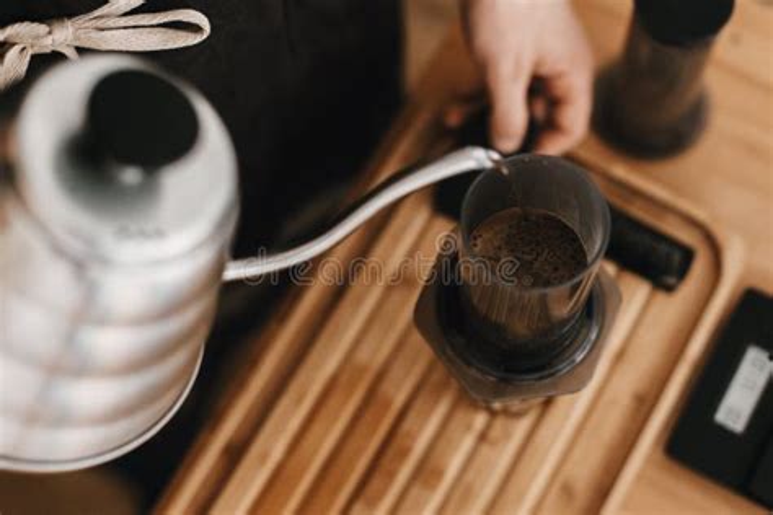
* **width across the aeropress brewer located at (524,286) (centimetres):** 9
* **the kettle knob located at (139,121) width estimate (centimetres):** 4
* **width of the black plastic base located at (514,367) (centimetres):** 8
* **the black plastic base located at (514,367) depth from viewpoint (centimetres):** 74
* **depth to the aeropress brewer located at (524,286) (centimetres):** 70
